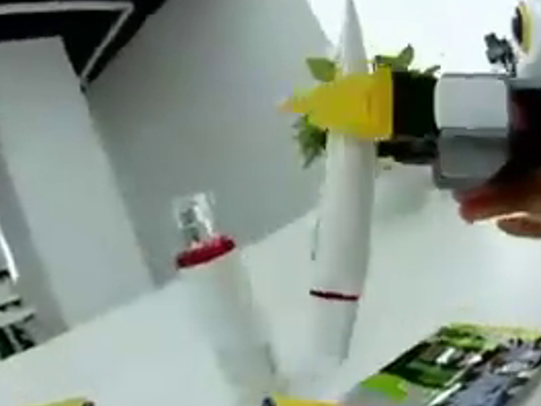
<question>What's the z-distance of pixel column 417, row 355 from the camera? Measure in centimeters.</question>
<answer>29.8 centimeters</answer>
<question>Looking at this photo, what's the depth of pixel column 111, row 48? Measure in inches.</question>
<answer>143.9 inches</answer>
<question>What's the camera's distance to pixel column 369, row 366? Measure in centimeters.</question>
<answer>31.9 centimeters</answer>
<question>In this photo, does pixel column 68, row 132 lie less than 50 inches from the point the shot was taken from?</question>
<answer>no</answer>
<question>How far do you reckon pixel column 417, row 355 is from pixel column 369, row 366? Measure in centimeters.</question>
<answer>4.0 centimeters</answer>
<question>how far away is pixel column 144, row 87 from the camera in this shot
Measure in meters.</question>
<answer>3.530 meters</answer>
